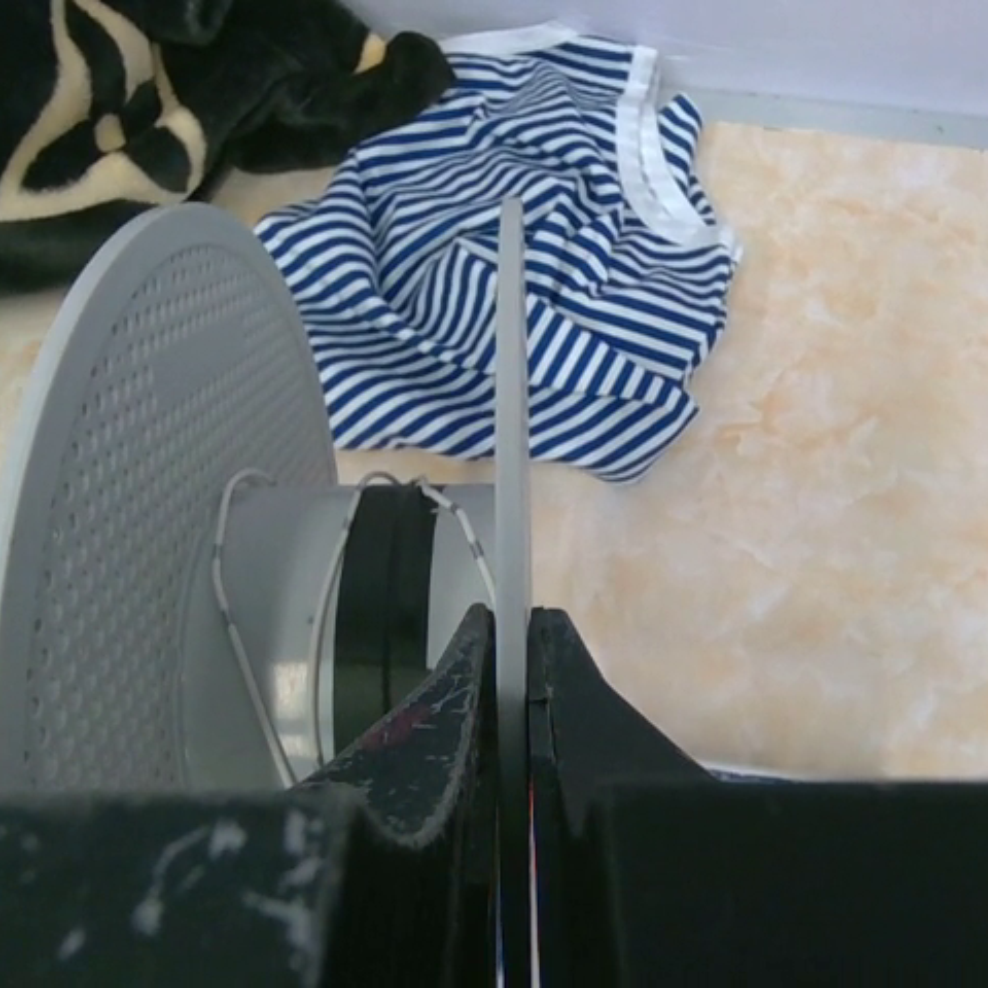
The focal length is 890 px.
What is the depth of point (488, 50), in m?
0.475
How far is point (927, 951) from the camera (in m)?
0.030
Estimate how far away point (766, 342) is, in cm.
44.3
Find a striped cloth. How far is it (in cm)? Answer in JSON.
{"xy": [546, 132], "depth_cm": 42.9}
